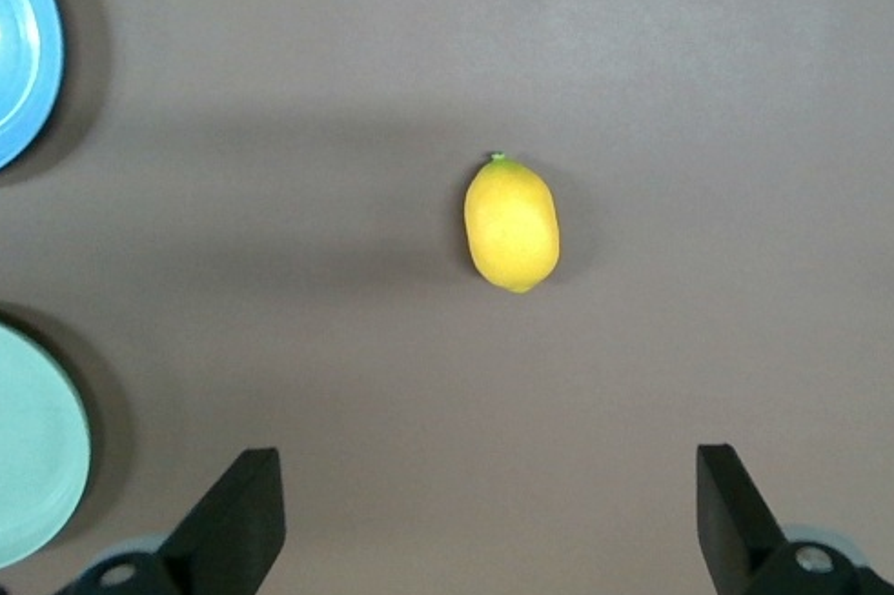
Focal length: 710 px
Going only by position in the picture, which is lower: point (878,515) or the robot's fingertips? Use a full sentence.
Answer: In the picture, point (878,515) appears lower than the robot's fingertips.
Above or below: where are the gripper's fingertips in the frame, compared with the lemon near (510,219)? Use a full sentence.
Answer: In the frame, the gripper's fingertips are below the lemon near (510,219).
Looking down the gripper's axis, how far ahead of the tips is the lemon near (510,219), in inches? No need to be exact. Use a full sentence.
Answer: The forward offset of the lemon near (510,219) from the gripper's fingertips along the gripper's pointing direction is 11 inches.
